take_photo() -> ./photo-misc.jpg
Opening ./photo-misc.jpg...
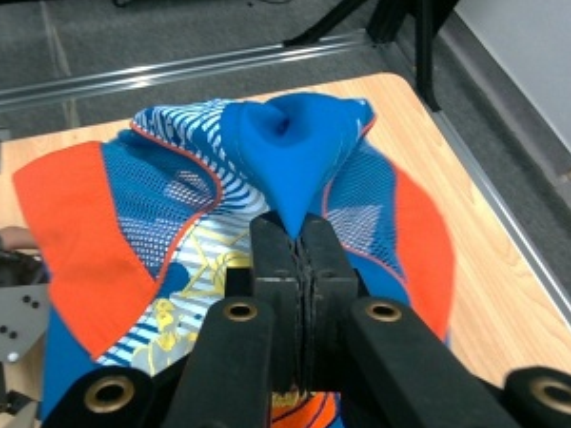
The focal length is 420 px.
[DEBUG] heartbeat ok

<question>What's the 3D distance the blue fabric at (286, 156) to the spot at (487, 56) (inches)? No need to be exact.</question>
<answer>~64 inches</answer>
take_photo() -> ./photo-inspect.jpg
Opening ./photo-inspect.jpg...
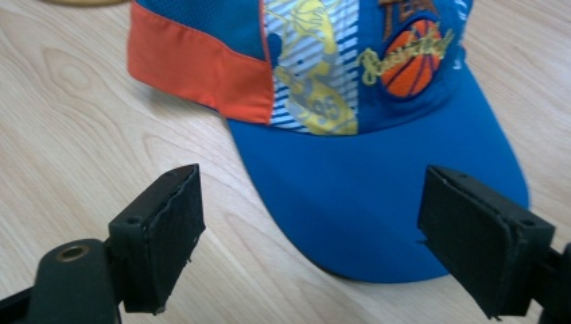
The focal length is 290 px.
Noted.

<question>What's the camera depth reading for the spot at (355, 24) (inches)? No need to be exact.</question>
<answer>~4 inches</answer>
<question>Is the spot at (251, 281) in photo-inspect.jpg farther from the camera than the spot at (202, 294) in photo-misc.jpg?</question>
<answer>yes</answer>
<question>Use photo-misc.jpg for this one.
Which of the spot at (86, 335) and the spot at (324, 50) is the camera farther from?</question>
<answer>the spot at (324, 50)</answer>
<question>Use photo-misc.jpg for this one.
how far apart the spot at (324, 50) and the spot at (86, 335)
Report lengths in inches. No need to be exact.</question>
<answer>~60 inches</answer>
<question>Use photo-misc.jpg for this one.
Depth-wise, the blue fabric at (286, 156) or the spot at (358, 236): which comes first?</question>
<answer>the blue fabric at (286, 156)</answer>
